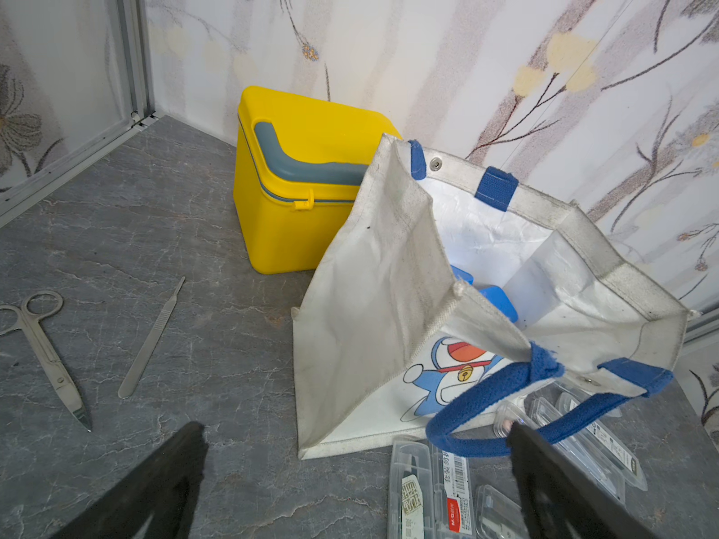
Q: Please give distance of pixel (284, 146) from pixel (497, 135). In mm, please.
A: 359 mm
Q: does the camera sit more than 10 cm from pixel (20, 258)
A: yes
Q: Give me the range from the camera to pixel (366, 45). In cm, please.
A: 41.7 cm
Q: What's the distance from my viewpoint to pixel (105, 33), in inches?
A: 15.6 in
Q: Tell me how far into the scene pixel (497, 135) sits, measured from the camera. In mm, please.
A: 479 mm
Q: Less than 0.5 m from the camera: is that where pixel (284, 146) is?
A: yes
